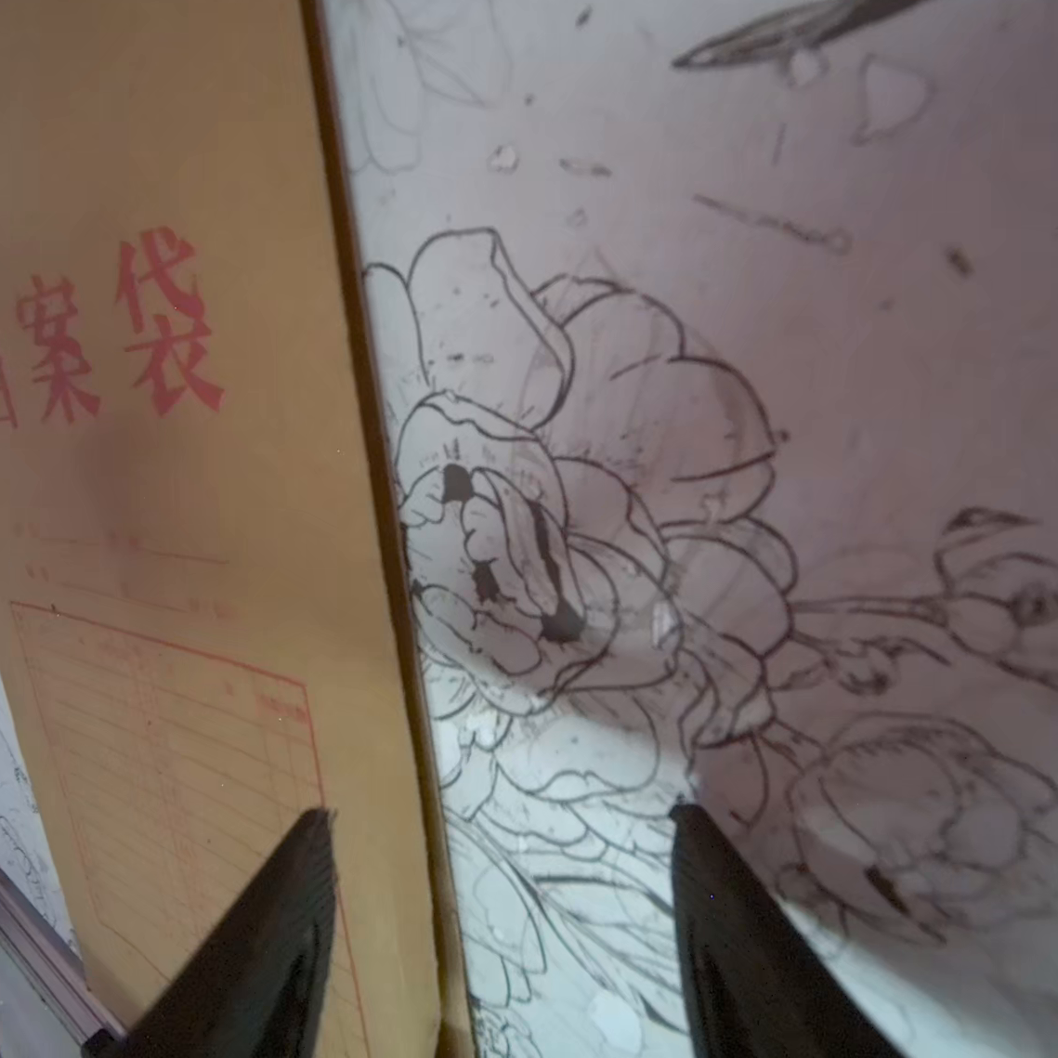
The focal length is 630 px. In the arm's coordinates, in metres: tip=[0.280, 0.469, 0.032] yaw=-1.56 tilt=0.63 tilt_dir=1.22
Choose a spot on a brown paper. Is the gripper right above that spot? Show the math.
Brown paper: at (72, 150)
Going straight down, the gripper lands at: (567, 771)
Gap right in the image ≈ -0.134 m
Gap up in the image ≈ 0.107 m
Image right, in the arm's axes = (cos(yaw), sin(yaw)) = (cos(-1.56), sin(-1.56)) = (0.011, -1.000)
Image up, in the arm's axes = (-sin(yaw), cos(yaw)) = (1.000, 0.011)
Move = gap right × image right + gap up × image up = -0.134 × (0.011, -1.000) + 0.107 × (1.000, 0.011) = (0.106, 0.135) m
Target = tip + move = (0.280, 0.469) + (0.106, 0.135) = (0.386, 0.604) m
Length of the move = √(0.106² + 0.135²) = 0.172 m
Lined up (within 0.02 m)? 0.172 ≥ 0.02, so no
